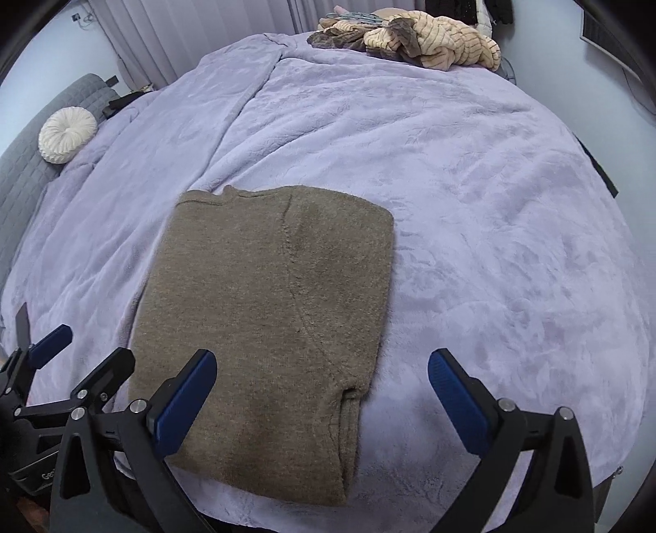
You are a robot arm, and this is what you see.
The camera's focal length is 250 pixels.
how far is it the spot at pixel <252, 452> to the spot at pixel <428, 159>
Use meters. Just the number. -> 0.360
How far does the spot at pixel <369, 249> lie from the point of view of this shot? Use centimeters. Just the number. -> 19.3
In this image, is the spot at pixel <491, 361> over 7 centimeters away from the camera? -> yes
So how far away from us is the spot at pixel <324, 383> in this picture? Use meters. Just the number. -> 0.154
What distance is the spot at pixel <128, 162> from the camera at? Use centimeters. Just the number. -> 40.7
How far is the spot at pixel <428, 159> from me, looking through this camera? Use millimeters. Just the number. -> 281
